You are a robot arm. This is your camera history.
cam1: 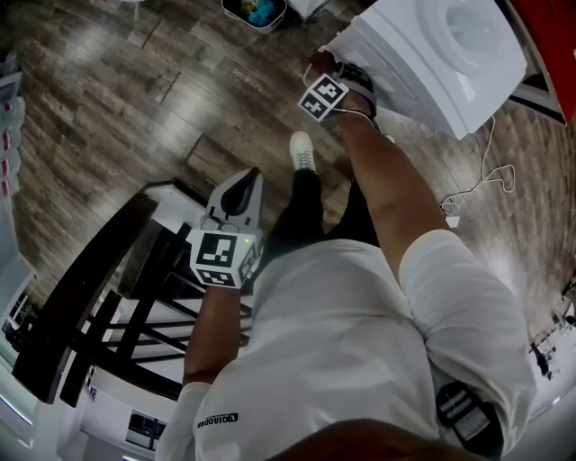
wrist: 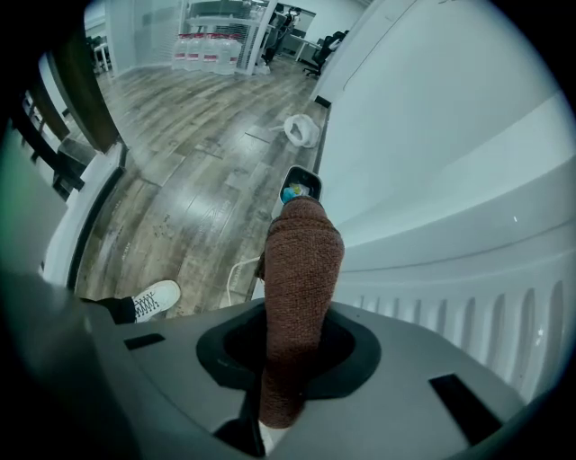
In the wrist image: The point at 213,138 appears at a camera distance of 70 cm.
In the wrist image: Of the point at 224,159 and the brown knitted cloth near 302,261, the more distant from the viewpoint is the point at 224,159.
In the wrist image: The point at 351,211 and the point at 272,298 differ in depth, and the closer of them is the point at 272,298.
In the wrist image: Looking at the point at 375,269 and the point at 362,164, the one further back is the point at 362,164.
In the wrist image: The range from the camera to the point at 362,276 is 33 cm.
